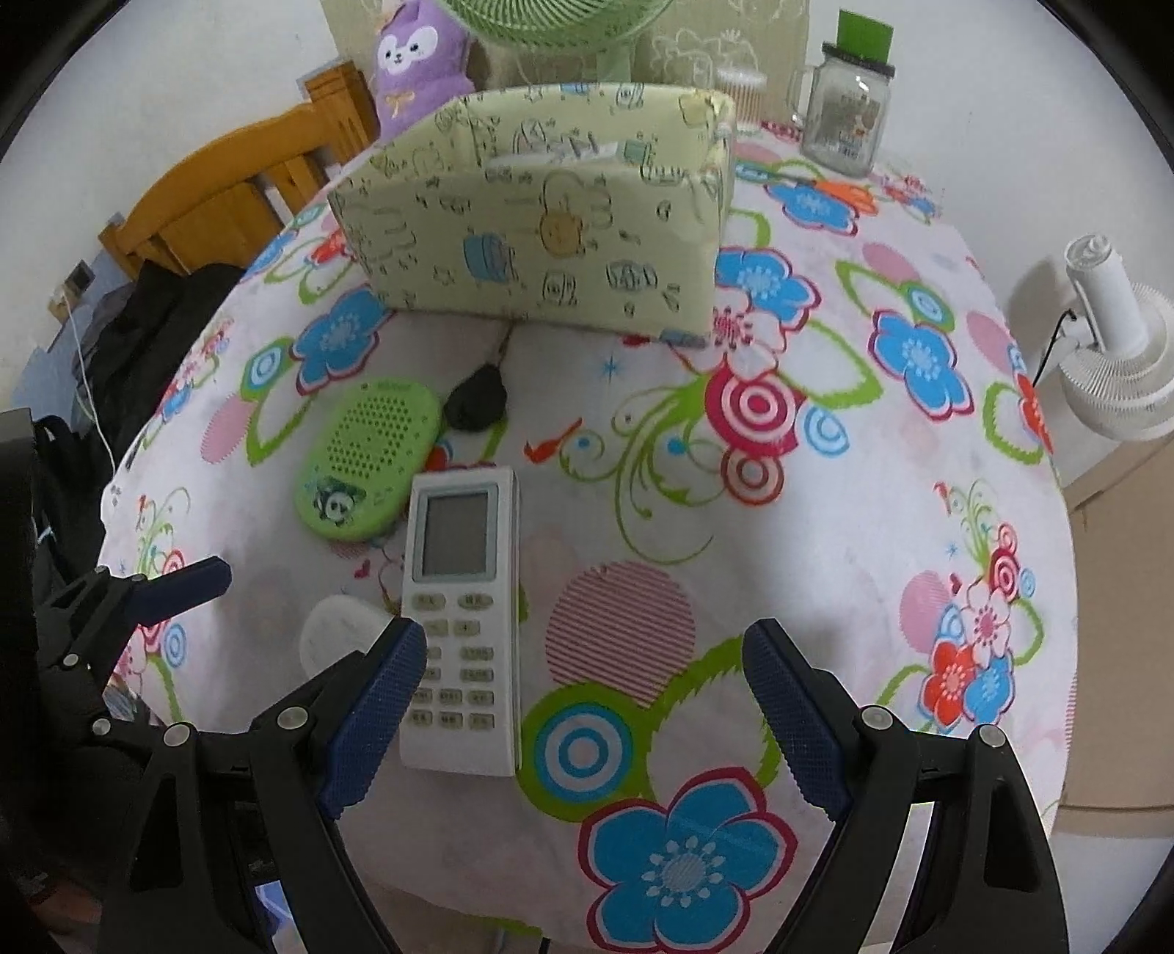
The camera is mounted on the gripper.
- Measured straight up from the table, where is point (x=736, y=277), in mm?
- ~0 mm
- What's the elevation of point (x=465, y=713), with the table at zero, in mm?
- ~19 mm
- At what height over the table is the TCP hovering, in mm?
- ~45 mm
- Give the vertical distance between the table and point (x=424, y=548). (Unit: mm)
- ~19 mm
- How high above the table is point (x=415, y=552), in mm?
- ~19 mm
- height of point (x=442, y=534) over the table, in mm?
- ~19 mm
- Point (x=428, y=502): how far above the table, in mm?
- ~19 mm
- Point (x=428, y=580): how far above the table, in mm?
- ~19 mm
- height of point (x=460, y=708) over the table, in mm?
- ~19 mm
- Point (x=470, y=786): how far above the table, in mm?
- ~0 mm
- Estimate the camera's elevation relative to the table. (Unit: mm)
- ~178 mm
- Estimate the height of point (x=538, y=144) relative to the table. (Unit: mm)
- ~53 mm
